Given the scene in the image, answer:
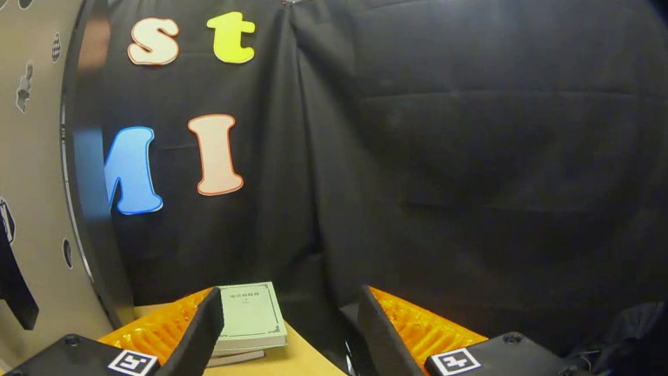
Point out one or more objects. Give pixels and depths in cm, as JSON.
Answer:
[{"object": "book", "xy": [250, 312], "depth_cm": 53.5}]

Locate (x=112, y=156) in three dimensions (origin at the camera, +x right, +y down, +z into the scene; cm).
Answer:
(-66.6, -10.4, 63.4)

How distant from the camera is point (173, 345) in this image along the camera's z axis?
76mm

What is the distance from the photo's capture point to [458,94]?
0.664 m

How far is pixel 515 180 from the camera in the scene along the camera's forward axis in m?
0.600

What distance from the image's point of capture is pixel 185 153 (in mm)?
782

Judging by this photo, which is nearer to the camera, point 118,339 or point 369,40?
point 118,339

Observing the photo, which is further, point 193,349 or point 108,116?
point 108,116

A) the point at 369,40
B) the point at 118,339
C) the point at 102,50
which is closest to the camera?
the point at 118,339

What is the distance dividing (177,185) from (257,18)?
0.843 m

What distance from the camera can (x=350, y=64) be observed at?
0.839 metres

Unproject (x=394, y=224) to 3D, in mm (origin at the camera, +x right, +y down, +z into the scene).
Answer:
(184, 123, 812)

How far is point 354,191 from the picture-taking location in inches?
34.99

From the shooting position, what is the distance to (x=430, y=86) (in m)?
0.708

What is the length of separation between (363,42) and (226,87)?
20.14 inches

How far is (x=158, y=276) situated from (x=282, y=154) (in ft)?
2.104

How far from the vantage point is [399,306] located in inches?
4.77

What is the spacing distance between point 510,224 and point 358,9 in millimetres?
929
